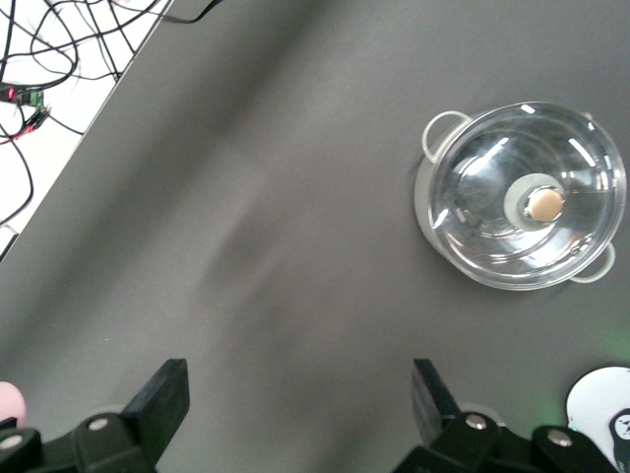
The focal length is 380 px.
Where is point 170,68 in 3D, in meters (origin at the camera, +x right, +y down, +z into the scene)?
(-0.243, -0.280, 0.625)

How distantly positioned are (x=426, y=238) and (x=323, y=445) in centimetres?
44.6

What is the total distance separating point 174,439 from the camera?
75.9 centimetres

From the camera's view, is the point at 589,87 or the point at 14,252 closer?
the point at 589,87

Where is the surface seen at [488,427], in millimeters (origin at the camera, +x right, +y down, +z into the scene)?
(46, 51, 102)

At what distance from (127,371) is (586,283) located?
2.766 feet

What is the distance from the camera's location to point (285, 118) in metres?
0.620

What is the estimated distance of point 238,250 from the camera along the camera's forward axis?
2.201 feet

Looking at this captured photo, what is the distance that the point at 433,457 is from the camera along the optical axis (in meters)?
0.086

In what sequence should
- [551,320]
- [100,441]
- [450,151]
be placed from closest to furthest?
1. [100,441]
2. [450,151]
3. [551,320]

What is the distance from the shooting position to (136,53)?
629 millimetres

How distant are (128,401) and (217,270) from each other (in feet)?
1.122

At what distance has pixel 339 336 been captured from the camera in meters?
0.681

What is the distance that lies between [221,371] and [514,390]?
53.1 centimetres

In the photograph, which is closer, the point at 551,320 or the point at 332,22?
the point at 332,22

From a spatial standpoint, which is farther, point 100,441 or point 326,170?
point 326,170

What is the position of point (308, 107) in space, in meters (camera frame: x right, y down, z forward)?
(-0.015, -0.209, 0.613)

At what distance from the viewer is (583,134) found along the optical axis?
0.476 m

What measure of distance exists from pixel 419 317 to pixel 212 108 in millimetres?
498

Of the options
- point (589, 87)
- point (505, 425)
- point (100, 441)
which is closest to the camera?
point (100, 441)

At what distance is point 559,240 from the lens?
1.645 feet

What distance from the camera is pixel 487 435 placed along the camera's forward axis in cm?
9.9

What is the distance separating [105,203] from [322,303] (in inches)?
16.84
